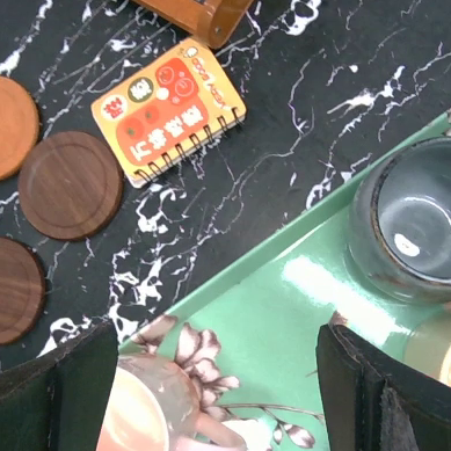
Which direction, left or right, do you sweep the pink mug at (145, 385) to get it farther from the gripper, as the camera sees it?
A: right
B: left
B
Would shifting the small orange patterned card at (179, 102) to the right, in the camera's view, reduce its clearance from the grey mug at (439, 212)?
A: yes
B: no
A
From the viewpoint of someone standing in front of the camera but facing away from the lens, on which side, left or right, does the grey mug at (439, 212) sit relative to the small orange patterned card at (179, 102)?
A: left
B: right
B
